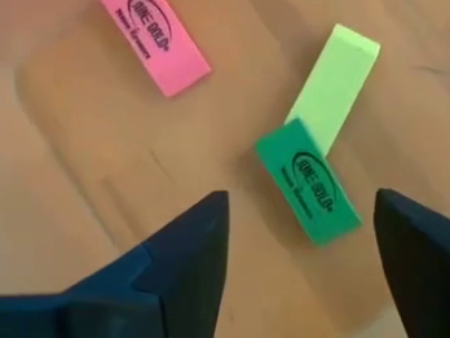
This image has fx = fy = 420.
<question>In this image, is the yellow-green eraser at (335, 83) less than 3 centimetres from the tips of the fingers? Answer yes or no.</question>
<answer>no</answer>
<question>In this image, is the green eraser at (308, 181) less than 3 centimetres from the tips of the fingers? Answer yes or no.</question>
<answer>no</answer>
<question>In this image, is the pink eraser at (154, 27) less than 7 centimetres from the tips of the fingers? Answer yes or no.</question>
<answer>no</answer>
